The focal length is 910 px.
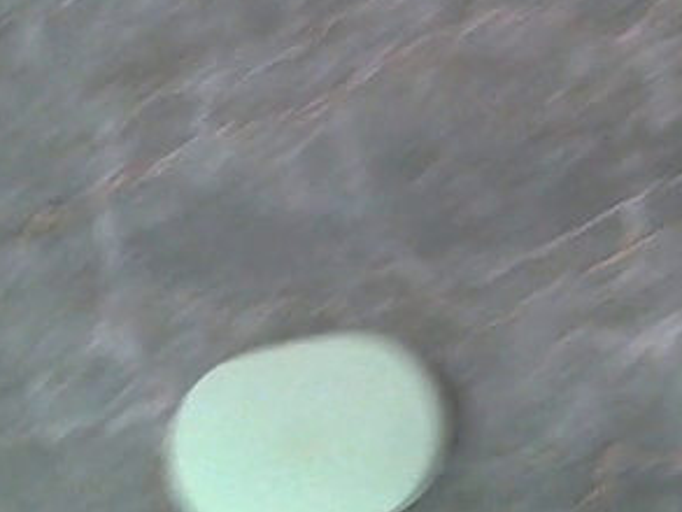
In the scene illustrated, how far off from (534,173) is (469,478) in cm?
7.4

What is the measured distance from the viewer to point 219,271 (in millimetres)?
236

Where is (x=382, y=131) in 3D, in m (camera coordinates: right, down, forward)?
(0.011, -0.032, 0.232)

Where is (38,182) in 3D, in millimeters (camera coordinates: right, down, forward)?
(-82, -20, 258)

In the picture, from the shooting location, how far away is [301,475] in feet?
0.63

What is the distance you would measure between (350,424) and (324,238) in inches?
2.17

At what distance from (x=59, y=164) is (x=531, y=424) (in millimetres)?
146

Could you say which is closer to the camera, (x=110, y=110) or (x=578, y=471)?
(x=578, y=471)

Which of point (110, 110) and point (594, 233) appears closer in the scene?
point (594, 233)

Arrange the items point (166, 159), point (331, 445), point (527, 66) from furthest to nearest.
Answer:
point (166, 159)
point (527, 66)
point (331, 445)

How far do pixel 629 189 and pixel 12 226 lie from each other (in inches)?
6.47

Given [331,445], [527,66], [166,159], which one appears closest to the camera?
[331,445]

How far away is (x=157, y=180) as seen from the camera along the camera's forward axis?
0.812ft

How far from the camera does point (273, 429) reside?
0.645ft

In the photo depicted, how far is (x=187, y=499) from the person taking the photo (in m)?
0.20

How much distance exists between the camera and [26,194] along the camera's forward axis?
0.26 meters

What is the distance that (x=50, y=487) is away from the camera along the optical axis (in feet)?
0.78

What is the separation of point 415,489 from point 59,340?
4.24 inches

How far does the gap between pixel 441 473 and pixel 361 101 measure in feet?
0.31

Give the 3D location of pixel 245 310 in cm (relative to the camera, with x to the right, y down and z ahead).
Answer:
(-2.3, 1.3, 23.2)

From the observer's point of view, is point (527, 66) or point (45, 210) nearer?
point (527, 66)

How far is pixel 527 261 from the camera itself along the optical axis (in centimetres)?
21.4

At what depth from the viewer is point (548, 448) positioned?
0.20 meters
